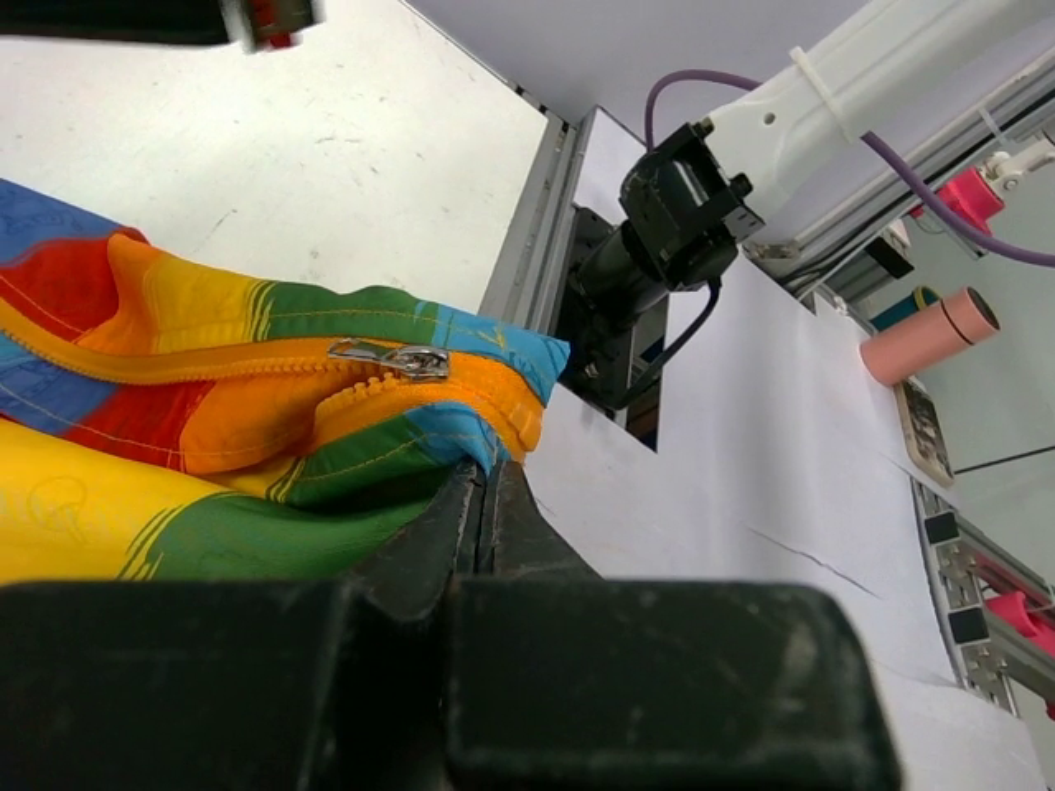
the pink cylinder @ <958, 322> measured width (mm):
60
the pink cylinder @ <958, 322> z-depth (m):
0.73
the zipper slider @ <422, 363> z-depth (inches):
6
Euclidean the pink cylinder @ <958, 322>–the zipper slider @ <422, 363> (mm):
790
